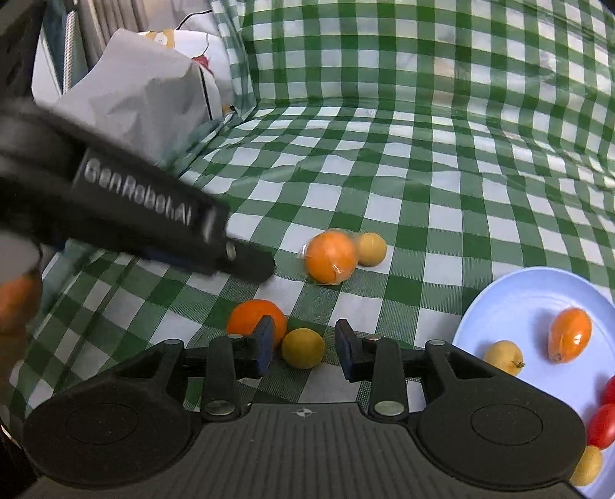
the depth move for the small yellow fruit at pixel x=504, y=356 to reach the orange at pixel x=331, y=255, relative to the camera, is farther
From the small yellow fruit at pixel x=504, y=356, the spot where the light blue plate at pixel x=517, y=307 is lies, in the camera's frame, 0.039 metres to the right, 0.022 metres up and 0.034 metres forward.
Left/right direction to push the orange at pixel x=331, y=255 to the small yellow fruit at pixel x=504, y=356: right.
